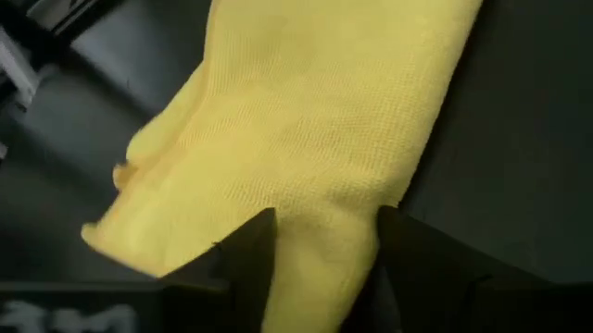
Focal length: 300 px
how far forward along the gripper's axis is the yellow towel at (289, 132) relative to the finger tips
3.1 cm

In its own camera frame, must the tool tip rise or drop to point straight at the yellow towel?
up

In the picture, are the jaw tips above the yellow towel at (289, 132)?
no

